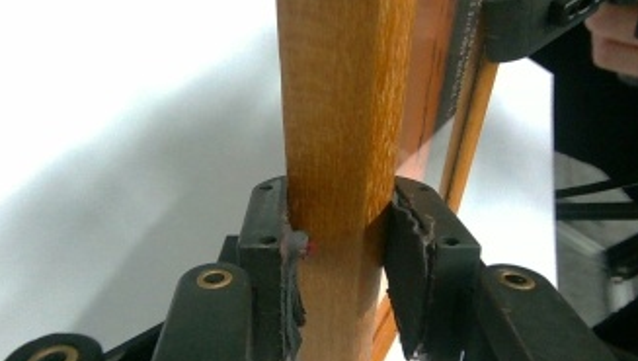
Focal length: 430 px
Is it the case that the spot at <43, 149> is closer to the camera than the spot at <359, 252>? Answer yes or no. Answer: No
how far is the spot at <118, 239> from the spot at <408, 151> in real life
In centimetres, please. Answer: About 11 cm
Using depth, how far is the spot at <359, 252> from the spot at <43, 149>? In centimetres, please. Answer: About 15 cm
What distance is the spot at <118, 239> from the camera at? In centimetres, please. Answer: About 16 cm
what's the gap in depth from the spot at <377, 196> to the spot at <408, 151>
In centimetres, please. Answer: About 4 cm
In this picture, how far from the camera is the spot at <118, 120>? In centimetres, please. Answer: About 19 cm
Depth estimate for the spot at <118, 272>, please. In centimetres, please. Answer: About 15 cm
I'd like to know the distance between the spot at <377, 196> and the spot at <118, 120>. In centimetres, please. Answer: About 15 cm
